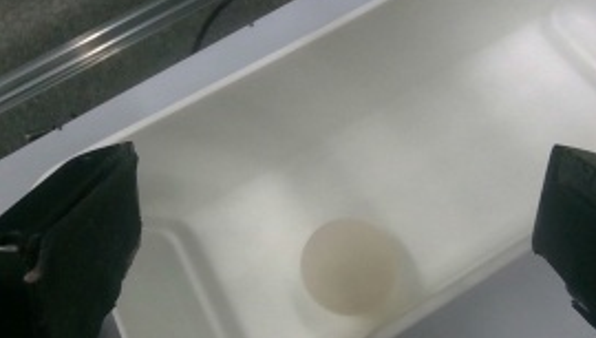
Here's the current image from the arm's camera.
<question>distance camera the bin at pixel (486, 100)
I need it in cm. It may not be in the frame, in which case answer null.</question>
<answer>24.8</answer>
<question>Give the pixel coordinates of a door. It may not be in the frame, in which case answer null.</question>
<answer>null</answer>
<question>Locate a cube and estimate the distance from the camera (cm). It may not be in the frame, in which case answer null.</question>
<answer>null</answer>
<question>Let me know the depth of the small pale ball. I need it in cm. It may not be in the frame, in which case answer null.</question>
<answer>23.1</answer>
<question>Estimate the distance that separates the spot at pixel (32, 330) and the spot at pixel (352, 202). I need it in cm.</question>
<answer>18.9</answer>
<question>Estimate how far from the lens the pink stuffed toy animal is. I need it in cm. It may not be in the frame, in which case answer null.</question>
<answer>null</answer>
